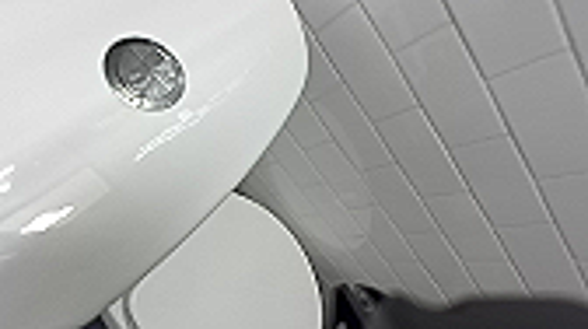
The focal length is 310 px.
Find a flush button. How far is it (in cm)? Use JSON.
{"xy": [145, 75], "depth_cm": 23.0}
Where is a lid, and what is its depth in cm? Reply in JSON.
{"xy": [229, 281], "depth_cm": 63.0}
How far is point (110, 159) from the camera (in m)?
0.204
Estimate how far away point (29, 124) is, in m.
0.184
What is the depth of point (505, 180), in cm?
41.5
